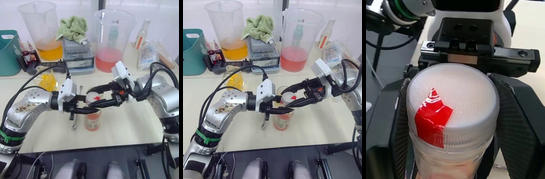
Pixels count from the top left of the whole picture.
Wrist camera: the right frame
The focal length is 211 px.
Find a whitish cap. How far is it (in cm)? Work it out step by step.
Location: (450, 101)
Endpoints: (407, 107), (499, 107)
Size in the image = 499 - 407 = 92 px
Actual size ≈ 3.4 cm
Depth = focal length * actual size / size in the image = 211 * 3.4 / 92 = 7.8 cm
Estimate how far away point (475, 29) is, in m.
0.134
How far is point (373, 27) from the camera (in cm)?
33.4
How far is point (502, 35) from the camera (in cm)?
15.0
